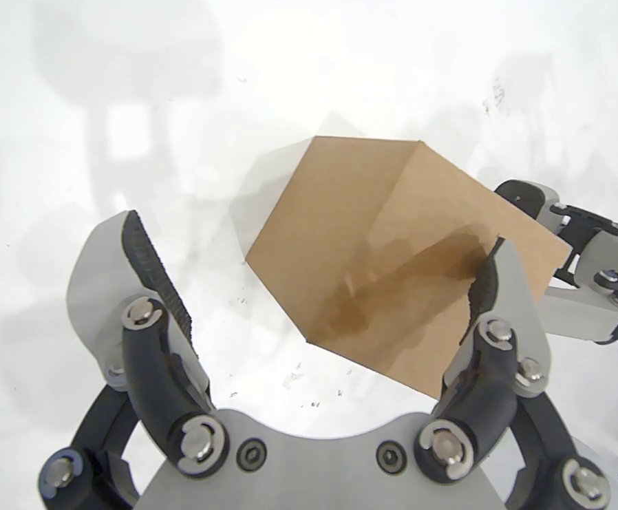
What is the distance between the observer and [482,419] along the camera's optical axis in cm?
6.8

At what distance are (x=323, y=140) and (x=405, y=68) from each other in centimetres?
7.5

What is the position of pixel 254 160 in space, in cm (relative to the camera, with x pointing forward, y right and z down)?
(16.7, -2.8, -4.8)

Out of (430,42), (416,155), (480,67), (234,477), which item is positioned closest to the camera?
(234,477)

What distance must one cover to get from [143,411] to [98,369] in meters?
0.124

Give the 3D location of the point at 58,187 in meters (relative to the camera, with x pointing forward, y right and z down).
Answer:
(0.134, -0.104, -0.028)

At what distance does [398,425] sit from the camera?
0.219 feet

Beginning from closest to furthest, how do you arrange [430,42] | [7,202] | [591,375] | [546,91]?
[7,202] → [430,42] → [546,91] → [591,375]

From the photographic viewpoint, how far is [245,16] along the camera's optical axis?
0.141 m

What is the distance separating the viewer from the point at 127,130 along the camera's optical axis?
138mm

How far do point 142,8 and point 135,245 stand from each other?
0.331 ft

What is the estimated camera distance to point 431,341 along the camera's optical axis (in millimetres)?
128

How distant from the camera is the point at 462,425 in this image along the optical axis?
0.219 ft

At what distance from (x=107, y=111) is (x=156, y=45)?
0.115 feet

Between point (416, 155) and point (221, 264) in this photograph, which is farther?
point (221, 264)

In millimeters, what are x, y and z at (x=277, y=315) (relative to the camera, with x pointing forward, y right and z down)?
(206, -19, 37)

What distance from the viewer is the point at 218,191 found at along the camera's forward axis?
16.4 cm

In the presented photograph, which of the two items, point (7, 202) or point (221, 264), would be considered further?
point (221, 264)

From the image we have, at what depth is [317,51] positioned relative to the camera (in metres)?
0.161

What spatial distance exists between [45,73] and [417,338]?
0.577ft

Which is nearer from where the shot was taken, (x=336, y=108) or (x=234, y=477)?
(x=234, y=477)

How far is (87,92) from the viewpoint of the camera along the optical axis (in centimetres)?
12.7

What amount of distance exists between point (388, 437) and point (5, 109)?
167 mm
